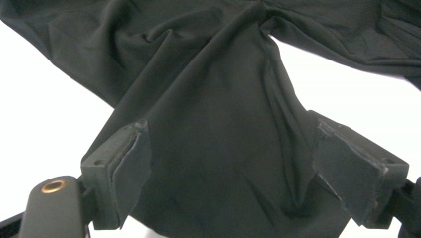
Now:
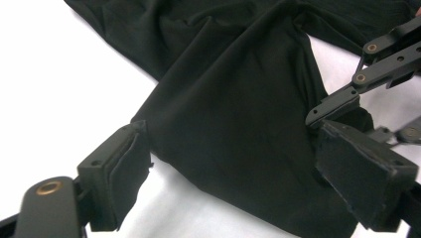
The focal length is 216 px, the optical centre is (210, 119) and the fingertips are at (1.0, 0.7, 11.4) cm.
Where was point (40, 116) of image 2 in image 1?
out of view
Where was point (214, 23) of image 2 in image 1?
[176, 35]
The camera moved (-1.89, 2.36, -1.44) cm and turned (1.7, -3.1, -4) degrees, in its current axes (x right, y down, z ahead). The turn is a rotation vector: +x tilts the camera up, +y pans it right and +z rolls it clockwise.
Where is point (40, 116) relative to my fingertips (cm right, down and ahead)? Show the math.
In image 1: out of view, so can't triangulate
Depth ≈ 15.1 cm
Right of the camera = (x − centre x) × depth / focal length = (40 − 210) × 15.1 / 216 = -11.9 cm
Down from the camera = (y − centre y) × depth / focal length = (116 − 119) × 15.1 / 216 = -0.2 cm
From the fingertips = (right, down, depth) − fingertips = (-11.9, -0.2, 15.1) − (1.0, 0.7, 11.4) = (-12.9, -0.9, 3.7) cm
If I closed now, would that point be between the fingertips? no
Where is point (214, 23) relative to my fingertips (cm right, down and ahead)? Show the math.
In image 1: (176, 35)
Lens distortion: small
With the camera's turn undone = (176, 35) rotated by (-1.7, 3.1, 4) degrees = (194, 41)
Parallax in x = 194 − 214 = -20 px
Pixels from centre = 194 − 210 = -16 px
Depth = (focal length × move right − pixels from centre × move ahead) / parallax = (216 × (-1.89) − (-16) × (-1.44)) / (-20) = (-408.24 − 23.04) / (-20) = -431.28 / (-20) = 21.6 cm
Right of the camera = (x − centre x) × depth / focal length = (214 − 210) × 21.6 / 216 = 0.4 cm
Down from the camera = (y − centre y) × depth / focal length = (23 − 119) × 21.6 / 216 = -9.6 cm
From the fingertips = (right, down, depth) − fingertips = (0.4, -9.6, 21.6) − (1.0, 0.7, 11.4) = (-0.6, -10.3, 10.2) cm
If I closed now, would that point be between the fingertips? no
